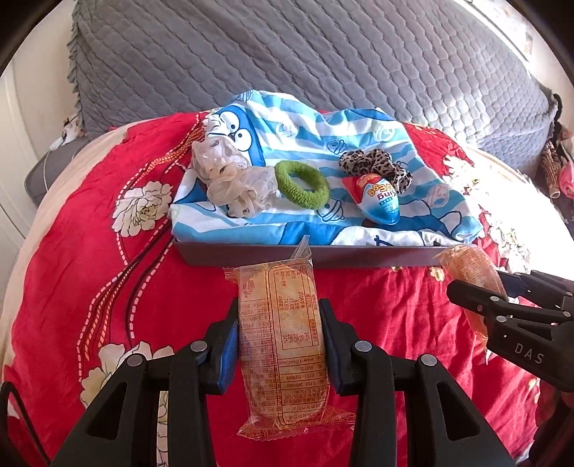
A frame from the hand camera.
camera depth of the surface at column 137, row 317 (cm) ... 17.4
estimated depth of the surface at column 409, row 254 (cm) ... 19.1
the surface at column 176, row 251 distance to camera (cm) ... 21.8
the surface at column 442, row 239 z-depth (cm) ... 18.4
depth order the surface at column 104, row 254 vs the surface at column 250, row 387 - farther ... surface at column 104, row 254
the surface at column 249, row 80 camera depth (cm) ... 46.8
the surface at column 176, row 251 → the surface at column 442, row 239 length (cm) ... 28.1
